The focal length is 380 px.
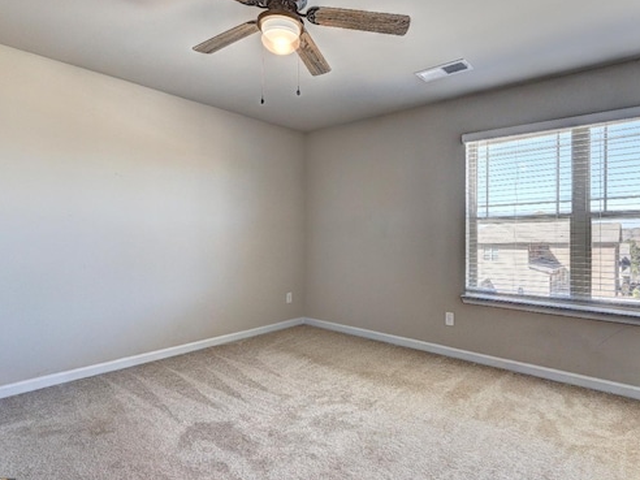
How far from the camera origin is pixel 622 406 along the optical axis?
95.8 inches

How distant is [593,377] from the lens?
2.73 metres

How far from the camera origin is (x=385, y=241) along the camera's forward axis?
4.09 metres

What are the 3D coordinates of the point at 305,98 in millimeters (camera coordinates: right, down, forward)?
(-131, -1371, 3655)

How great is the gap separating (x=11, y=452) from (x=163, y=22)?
8.54 ft

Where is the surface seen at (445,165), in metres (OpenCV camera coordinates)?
(1.24, -0.73, 3.58)

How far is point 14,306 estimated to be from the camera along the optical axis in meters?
2.94

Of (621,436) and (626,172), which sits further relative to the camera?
(626,172)

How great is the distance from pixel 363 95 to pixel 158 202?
2169 mm

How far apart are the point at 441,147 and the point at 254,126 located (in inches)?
83.6

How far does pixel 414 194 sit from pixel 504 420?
7.29ft

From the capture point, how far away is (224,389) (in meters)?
2.92

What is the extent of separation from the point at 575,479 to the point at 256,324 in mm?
3337

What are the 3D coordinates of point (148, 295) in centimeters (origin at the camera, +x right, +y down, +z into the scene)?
(-155, 51, 361)

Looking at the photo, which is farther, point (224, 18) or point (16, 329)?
point (16, 329)

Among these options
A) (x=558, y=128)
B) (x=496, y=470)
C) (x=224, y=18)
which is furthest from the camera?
(x=558, y=128)

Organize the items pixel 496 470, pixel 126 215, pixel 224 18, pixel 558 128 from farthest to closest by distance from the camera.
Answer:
pixel 126 215, pixel 558 128, pixel 224 18, pixel 496 470

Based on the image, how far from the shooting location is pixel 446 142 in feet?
11.7

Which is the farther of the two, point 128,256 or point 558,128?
point 128,256

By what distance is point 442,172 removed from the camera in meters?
3.60

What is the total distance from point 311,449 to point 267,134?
11.3 ft

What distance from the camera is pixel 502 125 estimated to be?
10.5 feet

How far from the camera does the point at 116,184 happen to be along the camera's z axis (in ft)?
11.2
